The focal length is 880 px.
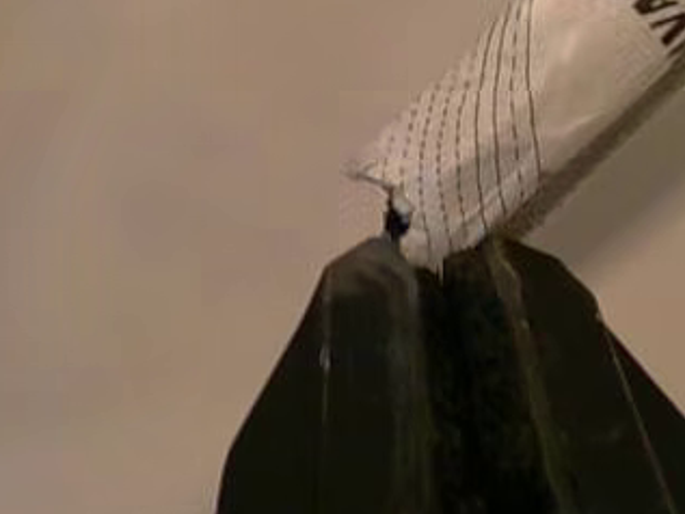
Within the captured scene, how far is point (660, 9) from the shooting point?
0.088 m

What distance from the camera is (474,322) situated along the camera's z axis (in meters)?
0.078

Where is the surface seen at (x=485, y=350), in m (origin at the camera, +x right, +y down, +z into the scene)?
(0.012, 0.008, 0.074)

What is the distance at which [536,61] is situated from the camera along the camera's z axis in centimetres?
8.9

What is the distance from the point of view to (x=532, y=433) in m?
0.065

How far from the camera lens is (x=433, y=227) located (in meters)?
0.092

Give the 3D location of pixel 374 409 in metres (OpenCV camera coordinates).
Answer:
(0.002, 0.011, 0.067)

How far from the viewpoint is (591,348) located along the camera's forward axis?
0.074 meters

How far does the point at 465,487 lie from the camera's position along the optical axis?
0.068 m

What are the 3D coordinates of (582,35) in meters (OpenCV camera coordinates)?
(0.025, -0.023, 0.088)

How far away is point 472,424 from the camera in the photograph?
7.1 centimetres

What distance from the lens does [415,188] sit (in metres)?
0.092
